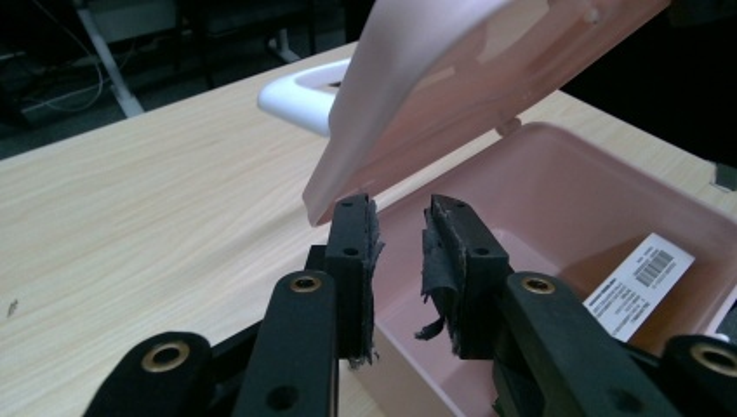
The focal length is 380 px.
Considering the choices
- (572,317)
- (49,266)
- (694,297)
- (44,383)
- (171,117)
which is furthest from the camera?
(171,117)

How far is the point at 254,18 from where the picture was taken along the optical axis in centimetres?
124.7

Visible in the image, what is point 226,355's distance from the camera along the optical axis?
64mm

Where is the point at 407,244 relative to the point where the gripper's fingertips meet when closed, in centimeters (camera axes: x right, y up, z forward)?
(1.9, -1.8, 16.2)

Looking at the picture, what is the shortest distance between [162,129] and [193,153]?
0.234ft

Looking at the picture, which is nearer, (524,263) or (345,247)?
(345,247)

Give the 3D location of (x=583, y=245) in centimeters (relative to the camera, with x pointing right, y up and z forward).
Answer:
(18.2, -3.2, 31.9)

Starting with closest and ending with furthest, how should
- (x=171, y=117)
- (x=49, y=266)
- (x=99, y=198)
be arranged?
1. (x=49, y=266)
2. (x=99, y=198)
3. (x=171, y=117)

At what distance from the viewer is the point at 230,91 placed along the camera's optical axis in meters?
0.541

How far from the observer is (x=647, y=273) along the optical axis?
0.782 ft

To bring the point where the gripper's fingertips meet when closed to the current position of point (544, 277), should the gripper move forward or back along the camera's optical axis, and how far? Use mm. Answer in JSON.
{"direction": "back", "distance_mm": 42}

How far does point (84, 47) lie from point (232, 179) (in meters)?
1.811

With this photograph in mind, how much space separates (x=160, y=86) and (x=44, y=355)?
169.3cm

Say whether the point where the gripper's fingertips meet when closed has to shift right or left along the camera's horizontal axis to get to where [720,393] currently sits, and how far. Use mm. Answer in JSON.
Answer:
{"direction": "right", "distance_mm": 38}

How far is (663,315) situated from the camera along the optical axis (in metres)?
0.245

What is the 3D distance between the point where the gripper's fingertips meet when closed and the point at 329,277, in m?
0.045

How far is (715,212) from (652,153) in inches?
11.30

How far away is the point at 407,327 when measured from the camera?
310 millimetres

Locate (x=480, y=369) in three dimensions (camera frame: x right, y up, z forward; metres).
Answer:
(0.086, -0.124, 0.289)

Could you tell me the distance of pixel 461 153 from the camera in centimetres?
46.0

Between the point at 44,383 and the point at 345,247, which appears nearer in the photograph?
the point at 345,247

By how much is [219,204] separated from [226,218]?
23 millimetres

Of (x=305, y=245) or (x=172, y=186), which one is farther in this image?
(x=172, y=186)

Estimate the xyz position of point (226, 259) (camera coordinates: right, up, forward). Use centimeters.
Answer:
(-13.1, -4.7, 34.8)

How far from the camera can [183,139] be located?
18.21 inches

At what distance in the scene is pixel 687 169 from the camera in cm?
45.4

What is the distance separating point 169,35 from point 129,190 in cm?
175.6
